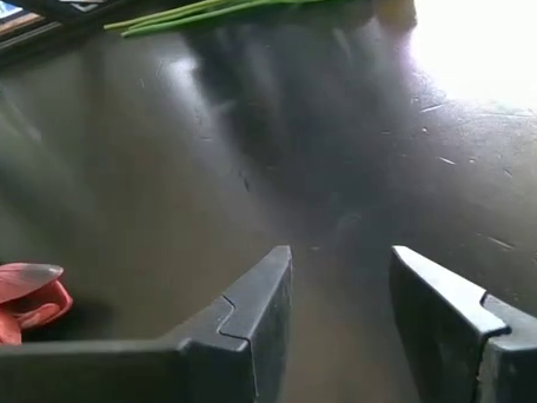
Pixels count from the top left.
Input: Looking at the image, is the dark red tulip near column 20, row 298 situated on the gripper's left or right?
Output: left
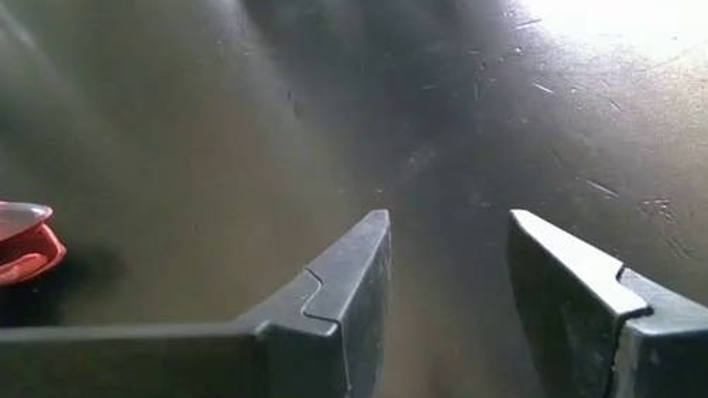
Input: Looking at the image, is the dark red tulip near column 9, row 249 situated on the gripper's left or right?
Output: left
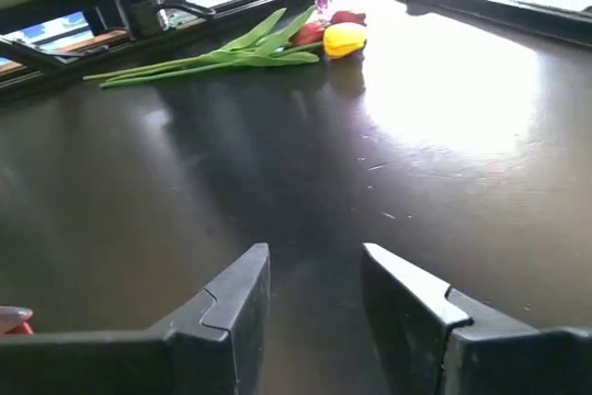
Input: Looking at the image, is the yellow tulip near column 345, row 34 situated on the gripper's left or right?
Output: right
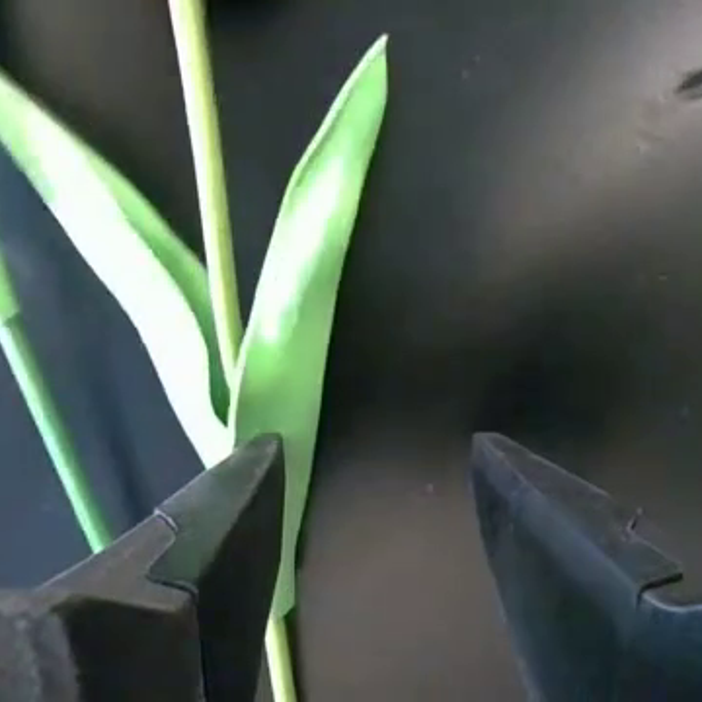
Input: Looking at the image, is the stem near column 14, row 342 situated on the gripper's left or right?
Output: left
